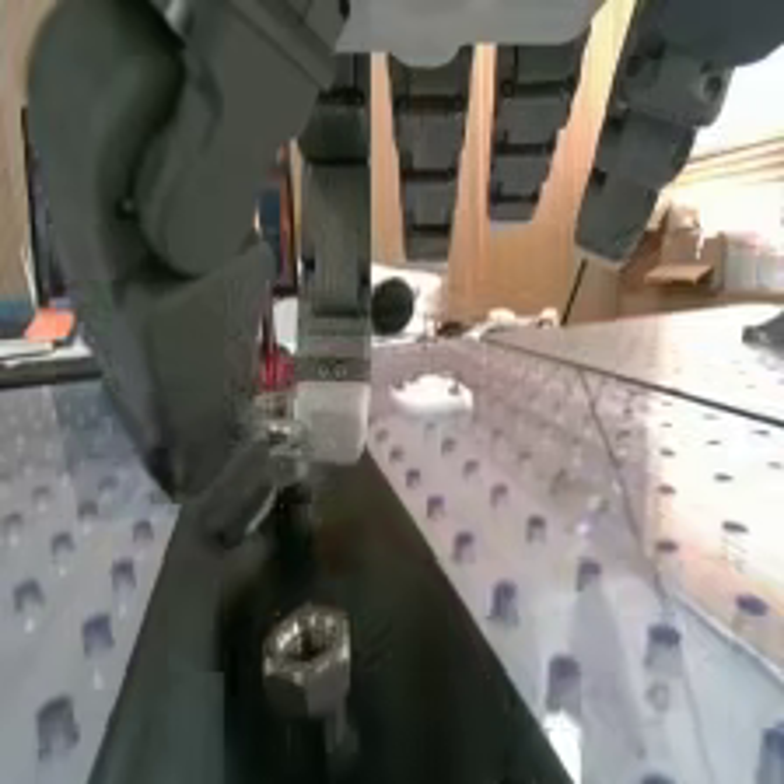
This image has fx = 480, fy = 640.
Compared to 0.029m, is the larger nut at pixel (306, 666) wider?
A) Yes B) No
B)
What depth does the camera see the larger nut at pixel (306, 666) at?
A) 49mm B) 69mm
B)
